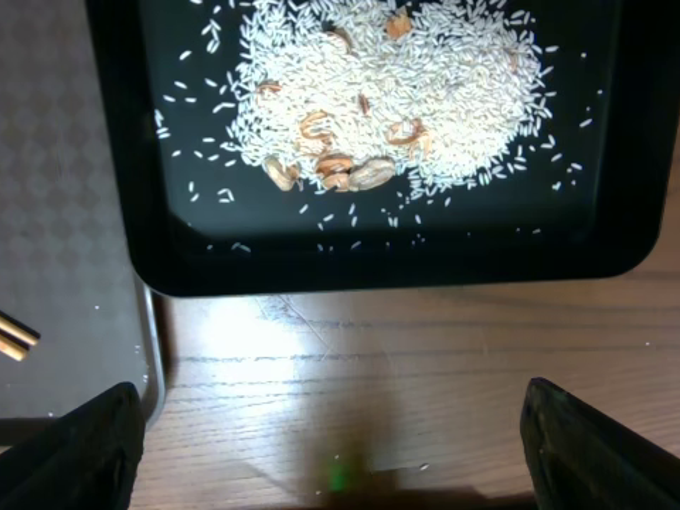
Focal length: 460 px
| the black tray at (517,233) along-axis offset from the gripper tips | 182 millimetres |
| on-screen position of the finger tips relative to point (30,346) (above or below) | Below |
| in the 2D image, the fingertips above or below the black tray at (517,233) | Below |
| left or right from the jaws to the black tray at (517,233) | Right |
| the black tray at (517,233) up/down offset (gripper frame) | Down by 31 millimetres |
